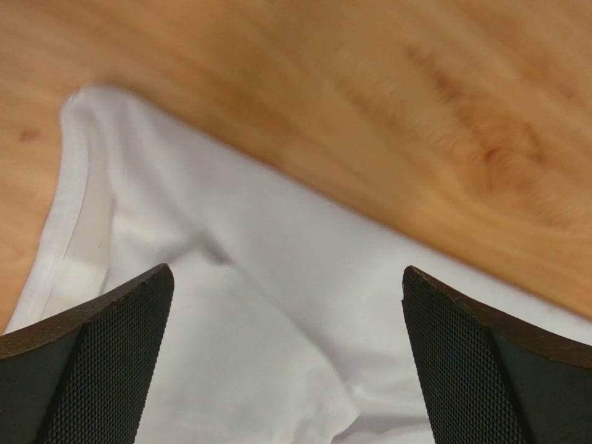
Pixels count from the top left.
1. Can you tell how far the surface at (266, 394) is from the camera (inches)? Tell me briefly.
Roughly 11.0 inches.
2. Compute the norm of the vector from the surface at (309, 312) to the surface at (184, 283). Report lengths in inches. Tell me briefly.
The distance is about 3.3 inches.
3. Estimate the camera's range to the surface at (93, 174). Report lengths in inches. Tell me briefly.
The depth is 8.2 inches.
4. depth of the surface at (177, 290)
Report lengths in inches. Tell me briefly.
9.5 inches.
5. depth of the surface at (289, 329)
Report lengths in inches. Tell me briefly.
The camera is 10.5 inches from the surface at (289, 329).
